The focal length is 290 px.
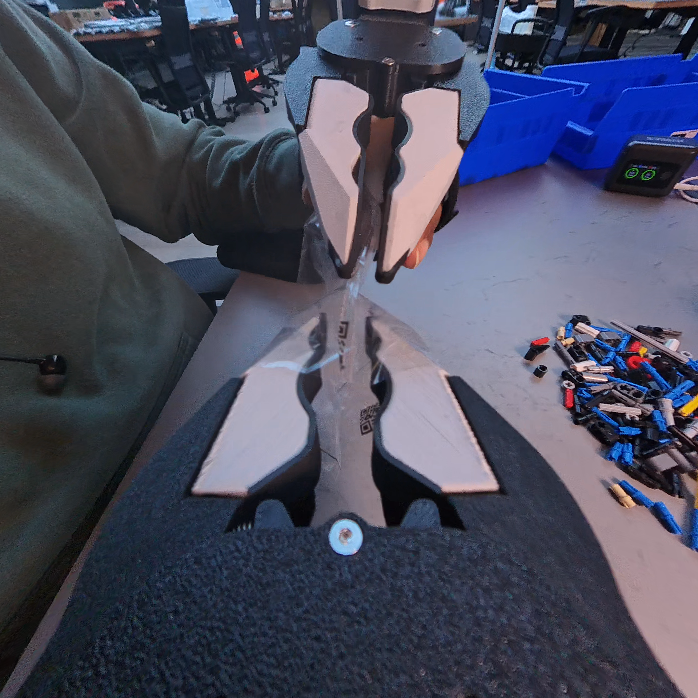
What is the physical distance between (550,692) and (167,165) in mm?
416

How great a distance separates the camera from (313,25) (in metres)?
4.82

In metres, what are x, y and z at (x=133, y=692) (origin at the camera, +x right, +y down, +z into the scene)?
(-0.027, 0.043, 0.037)

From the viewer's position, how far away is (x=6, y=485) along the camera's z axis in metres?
0.15

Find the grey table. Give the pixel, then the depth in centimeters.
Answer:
(529, 257), 33.4 centimeters

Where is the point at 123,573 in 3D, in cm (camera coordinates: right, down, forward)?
(-3.9, 3.9, 5.0)

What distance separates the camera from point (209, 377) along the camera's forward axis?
251mm

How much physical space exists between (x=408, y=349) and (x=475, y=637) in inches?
3.12

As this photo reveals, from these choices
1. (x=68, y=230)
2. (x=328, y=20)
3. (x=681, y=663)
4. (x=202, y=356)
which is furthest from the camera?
(x=328, y=20)

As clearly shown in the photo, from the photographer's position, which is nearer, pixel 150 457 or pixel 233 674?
pixel 233 674

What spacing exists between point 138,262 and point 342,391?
9.45 inches

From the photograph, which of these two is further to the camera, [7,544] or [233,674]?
[7,544]

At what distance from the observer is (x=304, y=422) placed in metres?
0.08

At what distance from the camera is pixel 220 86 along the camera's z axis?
166.00 inches

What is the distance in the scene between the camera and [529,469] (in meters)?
0.07

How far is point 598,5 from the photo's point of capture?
2.48 meters

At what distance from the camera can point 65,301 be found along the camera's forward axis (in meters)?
0.19

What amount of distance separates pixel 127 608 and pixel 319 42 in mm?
209
